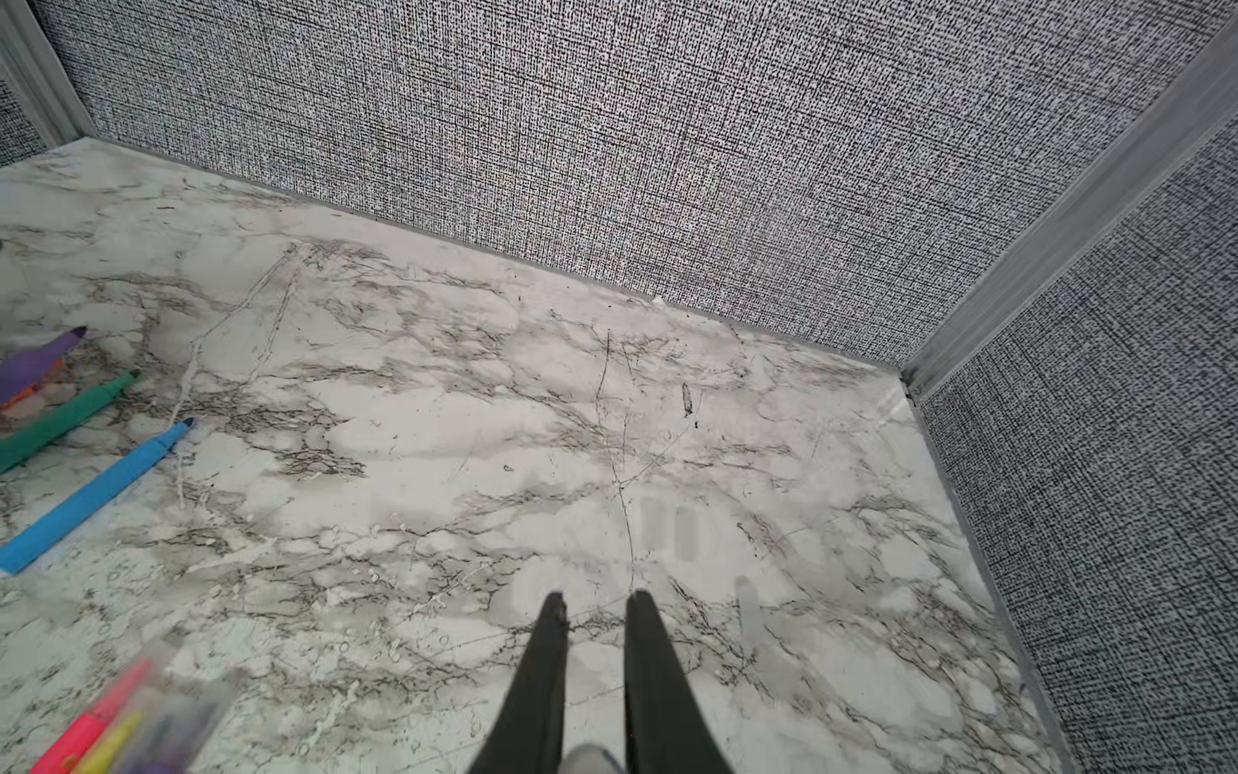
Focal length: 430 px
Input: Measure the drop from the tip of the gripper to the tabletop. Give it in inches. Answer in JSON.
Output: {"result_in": 9.1}
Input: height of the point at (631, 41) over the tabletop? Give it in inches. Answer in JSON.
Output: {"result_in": 9.4}
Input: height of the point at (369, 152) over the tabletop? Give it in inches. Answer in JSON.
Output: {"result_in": 2.3}
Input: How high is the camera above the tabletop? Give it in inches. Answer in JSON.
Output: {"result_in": 13.1}
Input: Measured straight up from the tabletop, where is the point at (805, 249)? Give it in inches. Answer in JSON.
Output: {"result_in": 3.9}
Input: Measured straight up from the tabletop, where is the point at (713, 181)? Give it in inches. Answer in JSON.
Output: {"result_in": 5.5}
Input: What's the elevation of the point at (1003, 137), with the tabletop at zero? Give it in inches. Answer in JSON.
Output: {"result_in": 10.0}
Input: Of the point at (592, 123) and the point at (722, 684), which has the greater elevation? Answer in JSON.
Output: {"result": "point at (592, 123)"}
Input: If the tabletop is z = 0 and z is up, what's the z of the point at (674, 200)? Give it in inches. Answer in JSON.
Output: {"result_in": 4.2}
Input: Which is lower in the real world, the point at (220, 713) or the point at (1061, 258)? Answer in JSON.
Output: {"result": "point at (220, 713)"}
